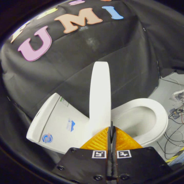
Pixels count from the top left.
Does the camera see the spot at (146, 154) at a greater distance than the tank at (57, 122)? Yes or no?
No.
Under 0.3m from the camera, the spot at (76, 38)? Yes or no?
No.
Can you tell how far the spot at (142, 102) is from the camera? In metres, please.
0.402m.
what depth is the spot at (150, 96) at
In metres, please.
0.872m.
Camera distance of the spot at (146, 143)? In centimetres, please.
22.4cm.
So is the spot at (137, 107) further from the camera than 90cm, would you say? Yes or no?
No.
